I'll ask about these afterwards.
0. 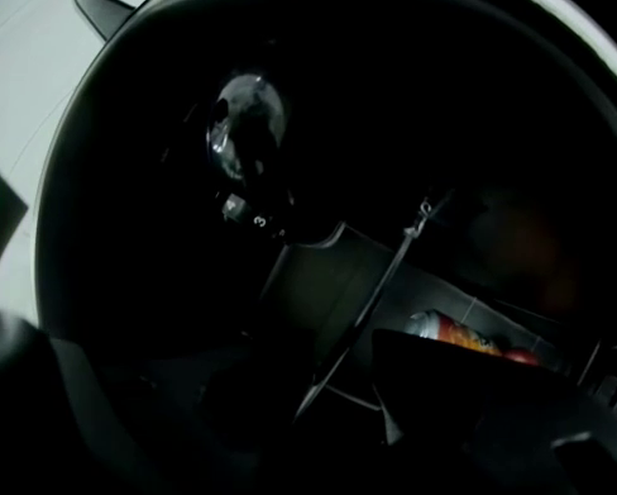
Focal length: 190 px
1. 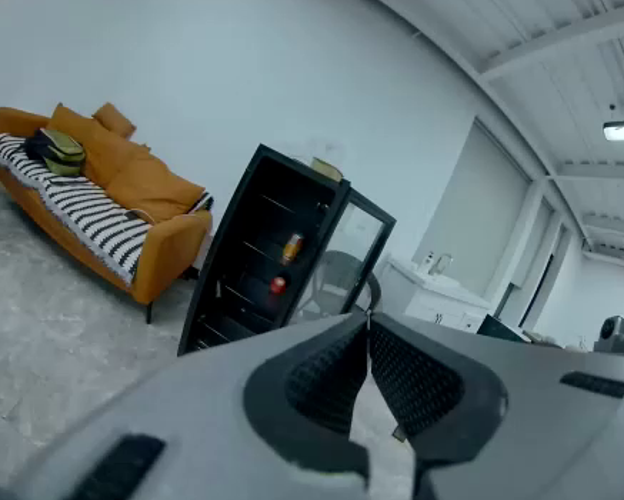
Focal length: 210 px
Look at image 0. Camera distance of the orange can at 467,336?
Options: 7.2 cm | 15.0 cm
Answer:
15.0 cm
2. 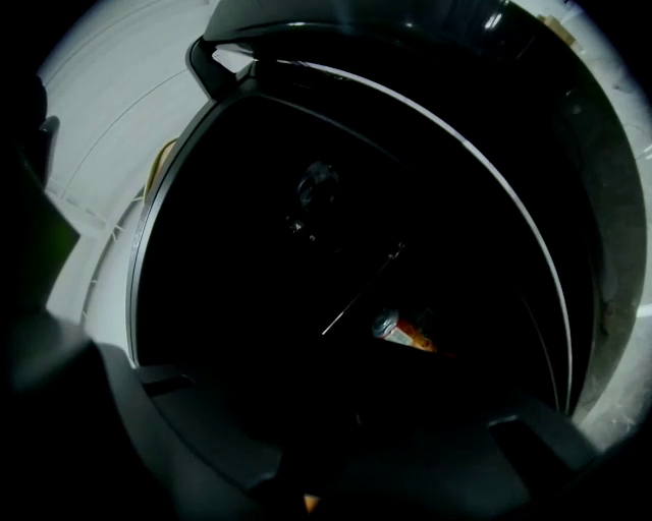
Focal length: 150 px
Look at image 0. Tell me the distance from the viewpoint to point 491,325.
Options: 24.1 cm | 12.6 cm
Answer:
24.1 cm
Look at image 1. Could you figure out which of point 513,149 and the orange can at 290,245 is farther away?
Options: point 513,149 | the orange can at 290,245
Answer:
point 513,149
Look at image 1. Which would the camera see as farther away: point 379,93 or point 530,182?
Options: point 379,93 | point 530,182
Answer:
point 530,182
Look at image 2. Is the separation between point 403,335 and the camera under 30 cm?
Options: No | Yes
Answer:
Yes
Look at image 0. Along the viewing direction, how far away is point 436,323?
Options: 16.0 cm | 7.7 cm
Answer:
16.0 cm
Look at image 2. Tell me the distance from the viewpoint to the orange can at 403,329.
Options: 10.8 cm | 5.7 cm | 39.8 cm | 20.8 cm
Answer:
20.8 cm
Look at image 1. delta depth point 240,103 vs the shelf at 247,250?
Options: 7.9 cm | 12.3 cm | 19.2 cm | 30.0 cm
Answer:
19.2 cm
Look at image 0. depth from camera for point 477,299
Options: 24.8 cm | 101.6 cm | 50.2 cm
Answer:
24.8 cm
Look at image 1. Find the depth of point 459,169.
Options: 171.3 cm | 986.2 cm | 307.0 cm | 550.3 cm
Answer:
171.3 cm
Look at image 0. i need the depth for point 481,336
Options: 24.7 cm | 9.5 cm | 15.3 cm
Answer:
15.3 cm
